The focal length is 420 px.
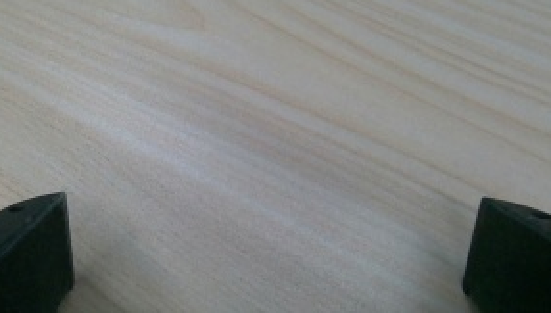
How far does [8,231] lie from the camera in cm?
6.0

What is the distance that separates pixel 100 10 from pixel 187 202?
0.253 ft

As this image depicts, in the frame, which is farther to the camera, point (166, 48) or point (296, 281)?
point (166, 48)

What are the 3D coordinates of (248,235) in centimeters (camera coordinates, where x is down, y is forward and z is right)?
(2.0, 10.4, -0.7)

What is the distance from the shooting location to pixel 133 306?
0.09 m

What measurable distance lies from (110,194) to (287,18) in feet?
0.27

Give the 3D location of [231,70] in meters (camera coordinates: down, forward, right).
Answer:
(-0.027, 0.130, -0.014)

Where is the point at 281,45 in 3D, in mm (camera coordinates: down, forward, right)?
(-36, 137, 1)

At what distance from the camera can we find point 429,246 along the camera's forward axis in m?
0.11

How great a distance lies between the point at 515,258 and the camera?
0.254ft

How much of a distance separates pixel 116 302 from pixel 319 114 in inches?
2.97

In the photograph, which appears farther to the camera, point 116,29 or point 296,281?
point 116,29

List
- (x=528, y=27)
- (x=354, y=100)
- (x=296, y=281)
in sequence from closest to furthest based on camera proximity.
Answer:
(x=296, y=281), (x=354, y=100), (x=528, y=27)

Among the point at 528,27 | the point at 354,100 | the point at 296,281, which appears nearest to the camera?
the point at 296,281

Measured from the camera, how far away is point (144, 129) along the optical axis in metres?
0.12

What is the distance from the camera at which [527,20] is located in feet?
0.51

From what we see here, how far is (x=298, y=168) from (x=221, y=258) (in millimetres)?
33

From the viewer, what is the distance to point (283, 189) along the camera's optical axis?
0.366 ft

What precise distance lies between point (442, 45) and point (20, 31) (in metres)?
0.14

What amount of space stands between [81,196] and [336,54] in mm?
88

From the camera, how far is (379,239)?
0.11 metres

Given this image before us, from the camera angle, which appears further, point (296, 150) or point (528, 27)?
point (528, 27)

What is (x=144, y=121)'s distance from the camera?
0.12m
